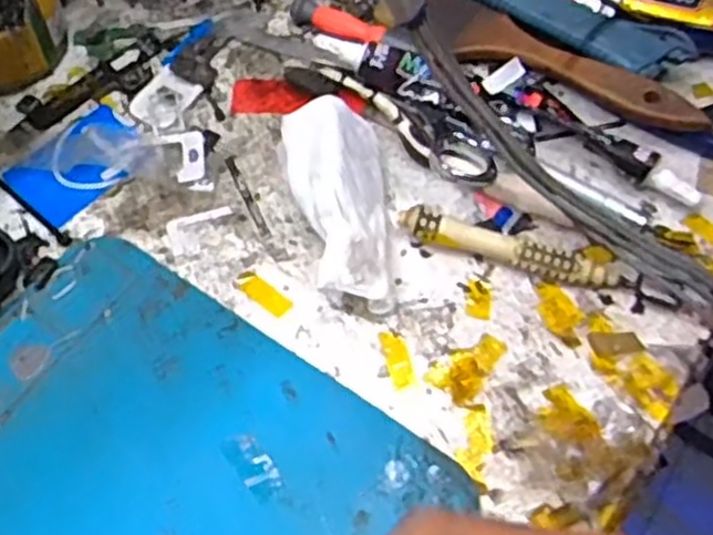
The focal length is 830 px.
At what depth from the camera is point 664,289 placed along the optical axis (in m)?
0.345

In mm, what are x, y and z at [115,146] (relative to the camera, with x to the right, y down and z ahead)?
(-111, -56, 378)

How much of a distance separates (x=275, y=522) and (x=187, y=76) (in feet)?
0.715

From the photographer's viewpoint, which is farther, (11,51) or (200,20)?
(200,20)

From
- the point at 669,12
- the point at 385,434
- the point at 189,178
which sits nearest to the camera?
the point at 385,434

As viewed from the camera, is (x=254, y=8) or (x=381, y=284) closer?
(x=381, y=284)

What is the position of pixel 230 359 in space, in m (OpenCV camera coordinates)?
(-0.050, 0.036, 0.332)

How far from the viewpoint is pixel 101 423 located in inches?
12.52

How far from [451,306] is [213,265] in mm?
102

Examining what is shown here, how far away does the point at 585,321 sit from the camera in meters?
0.346

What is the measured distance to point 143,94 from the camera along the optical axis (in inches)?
15.66

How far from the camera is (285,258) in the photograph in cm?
35.9

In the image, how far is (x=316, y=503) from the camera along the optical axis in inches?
11.92

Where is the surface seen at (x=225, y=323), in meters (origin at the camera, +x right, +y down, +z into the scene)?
(-0.054, 0.022, 0.340)

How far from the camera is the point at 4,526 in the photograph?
29.8 centimetres

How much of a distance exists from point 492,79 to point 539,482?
0.203 metres

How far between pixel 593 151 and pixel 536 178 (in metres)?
0.076

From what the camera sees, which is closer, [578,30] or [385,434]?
[385,434]

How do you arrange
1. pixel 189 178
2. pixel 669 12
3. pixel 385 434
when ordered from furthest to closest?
1. pixel 669 12
2. pixel 189 178
3. pixel 385 434

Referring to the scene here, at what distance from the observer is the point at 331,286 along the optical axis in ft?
1.070

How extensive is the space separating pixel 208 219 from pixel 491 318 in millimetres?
130

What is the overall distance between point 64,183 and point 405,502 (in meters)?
0.204

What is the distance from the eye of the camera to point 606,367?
33.7 centimetres
